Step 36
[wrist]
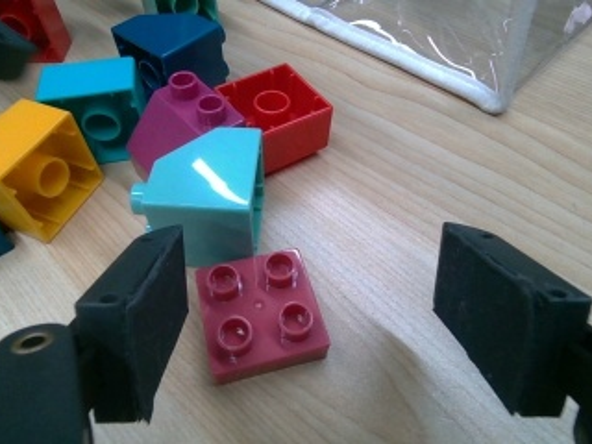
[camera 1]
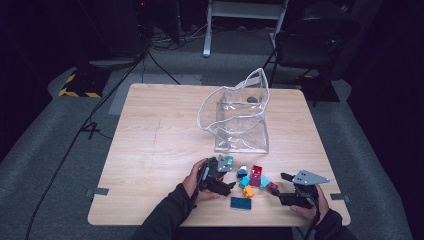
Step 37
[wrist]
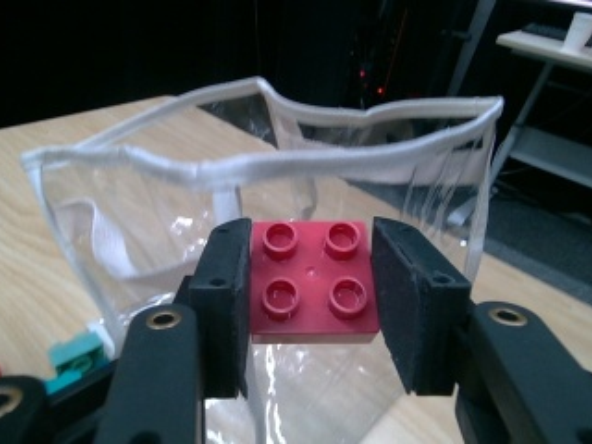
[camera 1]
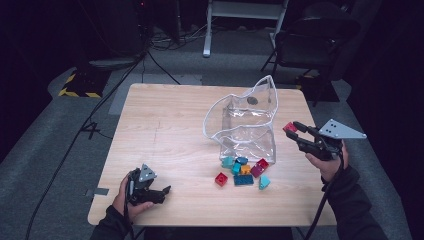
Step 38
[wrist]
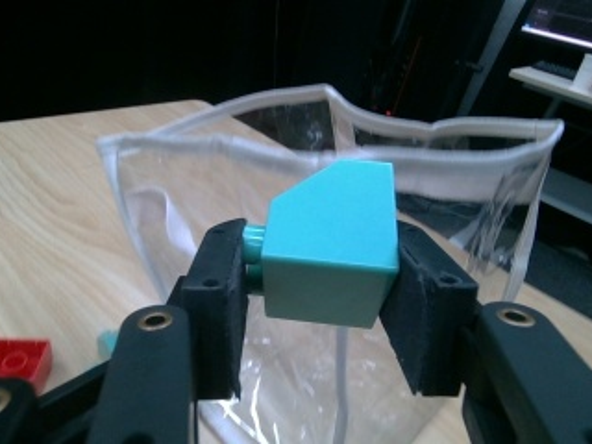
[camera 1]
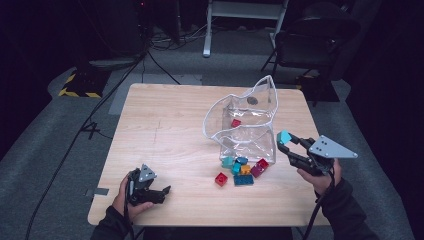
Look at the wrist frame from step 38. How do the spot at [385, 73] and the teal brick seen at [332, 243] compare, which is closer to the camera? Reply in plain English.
Of the spot at [385, 73] and the teal brick seen at [332, 243], the shallower in depth is the teal brick seen at [332, 243].
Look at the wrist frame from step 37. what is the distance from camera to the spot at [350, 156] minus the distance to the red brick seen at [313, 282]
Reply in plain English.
The depth gap between the red brick seen at [313, 282] and the farther spot at [350, 156] is 62 millimeters.
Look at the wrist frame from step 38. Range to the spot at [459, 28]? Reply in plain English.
From where the picture was taken, the spot at [459, 28] is about 1585 millimeters away.
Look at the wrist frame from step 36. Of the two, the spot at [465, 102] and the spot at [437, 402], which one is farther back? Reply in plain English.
Of the two, the spot at [465, 102] and the spot at [437, 402], the farther is the spot at [465, 102].
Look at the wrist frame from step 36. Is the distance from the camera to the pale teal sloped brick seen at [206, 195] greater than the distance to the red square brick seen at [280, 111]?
no
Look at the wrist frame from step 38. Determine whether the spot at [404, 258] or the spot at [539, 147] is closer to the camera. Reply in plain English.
Looking at the spot at [404, 258] and the spot at [539, 147], what sits nearer the lens is the spot at [404, 258].
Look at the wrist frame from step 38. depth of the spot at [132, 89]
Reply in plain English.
The camera depth at the spot at [132, 89] is 1455 millimeters.
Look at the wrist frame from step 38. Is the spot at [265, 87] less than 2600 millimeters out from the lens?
yes
